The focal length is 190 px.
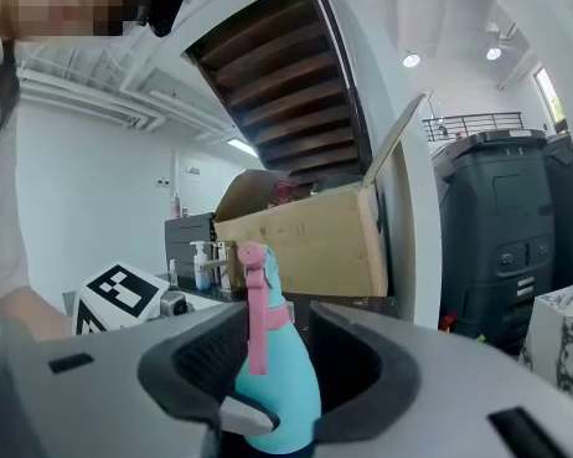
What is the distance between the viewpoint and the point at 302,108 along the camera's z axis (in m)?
1.65

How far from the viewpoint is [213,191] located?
10.015 feet

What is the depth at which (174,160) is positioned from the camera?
235.7 cm

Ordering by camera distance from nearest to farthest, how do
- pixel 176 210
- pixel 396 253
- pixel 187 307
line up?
pixel 187 307 < pixel 396 253 < pixel 176 210

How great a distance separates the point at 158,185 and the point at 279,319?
274.1 cm

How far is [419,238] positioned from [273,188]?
0.65 metres

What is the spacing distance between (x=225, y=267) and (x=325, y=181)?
3.374ft

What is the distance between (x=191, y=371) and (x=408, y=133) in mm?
776

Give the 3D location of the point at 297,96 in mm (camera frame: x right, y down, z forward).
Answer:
(114, -1285, 1556)

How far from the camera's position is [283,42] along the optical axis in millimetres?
1114

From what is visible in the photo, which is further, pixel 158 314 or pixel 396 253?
pixel 396 253

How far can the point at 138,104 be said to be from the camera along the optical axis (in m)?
1.47

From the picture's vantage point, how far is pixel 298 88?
1.51 metres

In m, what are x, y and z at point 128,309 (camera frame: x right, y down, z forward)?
(-0.128, 0.069, 0.119)

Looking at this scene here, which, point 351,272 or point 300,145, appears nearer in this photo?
point 351,272

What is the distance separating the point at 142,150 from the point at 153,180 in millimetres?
428

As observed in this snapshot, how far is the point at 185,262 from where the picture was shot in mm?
1075

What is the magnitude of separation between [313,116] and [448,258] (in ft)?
5.69

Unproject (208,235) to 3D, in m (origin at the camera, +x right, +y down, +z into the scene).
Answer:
(-0.424, 0.038, 0.974)

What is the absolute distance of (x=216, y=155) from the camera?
3.09m

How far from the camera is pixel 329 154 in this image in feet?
6.93

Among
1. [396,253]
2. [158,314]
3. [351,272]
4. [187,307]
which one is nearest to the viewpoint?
[158,314]

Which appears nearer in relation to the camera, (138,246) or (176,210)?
(176,210)
